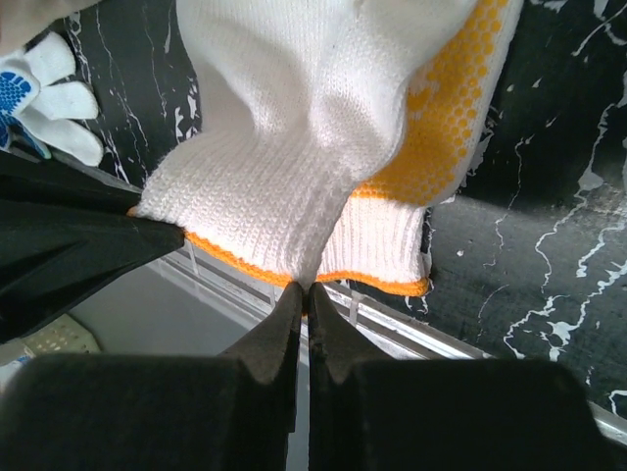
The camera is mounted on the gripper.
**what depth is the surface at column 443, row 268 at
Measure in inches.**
Roughly 7.4 inches.

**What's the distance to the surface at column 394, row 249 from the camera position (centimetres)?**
Roughly 18.5 centimetres.

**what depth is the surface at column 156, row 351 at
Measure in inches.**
Roughly 20.5 inches.

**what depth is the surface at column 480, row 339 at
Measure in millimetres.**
Roughly 196 millimetres.

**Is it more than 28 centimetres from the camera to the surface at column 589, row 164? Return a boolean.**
False

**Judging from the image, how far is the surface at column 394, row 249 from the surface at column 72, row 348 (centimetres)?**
Roughly 67.4 centimetres.

